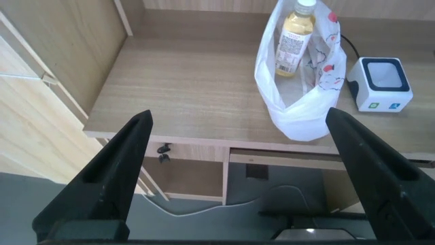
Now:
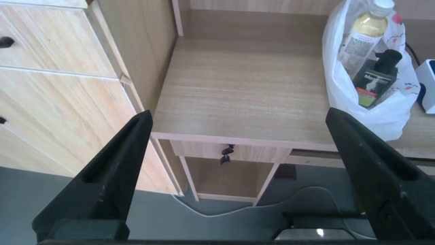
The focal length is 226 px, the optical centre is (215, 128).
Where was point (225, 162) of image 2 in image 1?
[164, 160]
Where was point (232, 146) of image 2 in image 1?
[167, 145]
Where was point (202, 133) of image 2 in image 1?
hidden
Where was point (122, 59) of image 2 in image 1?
[41, 59]
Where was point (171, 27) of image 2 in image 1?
[118, 27]
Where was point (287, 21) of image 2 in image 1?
[239, 20]
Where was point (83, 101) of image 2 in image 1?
[16, 101]
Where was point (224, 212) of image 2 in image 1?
[193, 212]
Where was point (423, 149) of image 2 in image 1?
hidden
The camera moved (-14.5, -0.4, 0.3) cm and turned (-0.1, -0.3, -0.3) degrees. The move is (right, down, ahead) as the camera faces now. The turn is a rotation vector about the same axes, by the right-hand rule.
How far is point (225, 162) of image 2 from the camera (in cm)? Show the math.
In image 1: (164, 160)
Lens distortion: small
Corrected for the turn = (164, 160) rotated by (0.1, 0.3, 0.3) degrees = (165, 159)
Parallax in x = 165 - 225 = -60 px
Pixels from centre = 165 - 215 = -50 px
Depth = (focal length * move right - pixels from centre * move ahead) / parallax = (226 * (-14.5) - (-50) * 0.3) / (-60) = (-3277 - (-15)) / (-60) = -3262 / (-60) = 54.4 cm
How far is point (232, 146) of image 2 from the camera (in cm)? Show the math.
In image 1: (167, 145)
Lens distortion: small
Corrected for the turn = (167, 145) rotated by (0.1, 0.3, 0.3) degrees = (168, 144)
Parallax in x = 168 - 232 = -64 px
Pixels from centre = 168 - 215 = -47 px
Depth = (focal length * move right - pixels from centre * move ahead) / parallax = (226 * (-14.5) - (-47) * 0.3) / (-64) = (-3277 - (-14.1)) / (-64) = -3262.9 / (-64) = 51.0 cm
